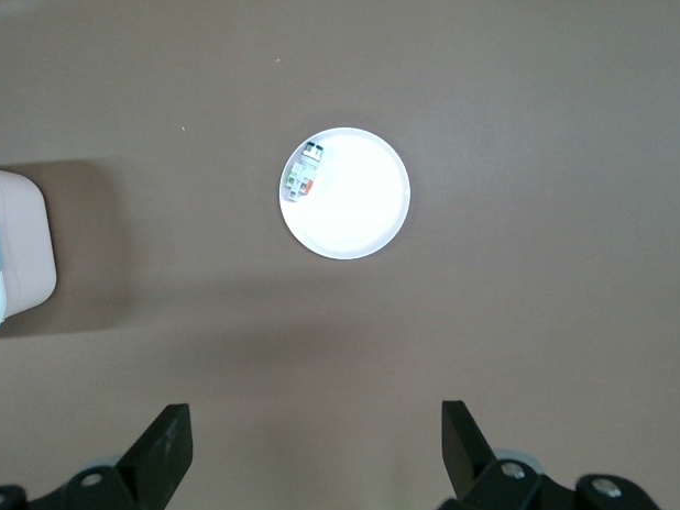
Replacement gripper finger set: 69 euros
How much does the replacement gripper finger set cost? The replacement gripper finger set costs 69 euros.
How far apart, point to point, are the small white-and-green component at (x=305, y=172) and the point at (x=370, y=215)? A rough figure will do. Approx. 11 cm.
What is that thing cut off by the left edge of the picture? It is a white object with rounded corners, only partly in view.
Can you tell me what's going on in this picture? Two black gripper fingers reach in above a plain greyish-brown surface, where a small white, green and orange part sits on a round white disc and a white object is partly visible at the left.
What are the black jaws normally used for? Gripping and picking up objects
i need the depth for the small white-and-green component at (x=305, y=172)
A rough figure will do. Approx. 58 cm.
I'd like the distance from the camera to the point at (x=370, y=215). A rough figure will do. Approx. 62 cm.
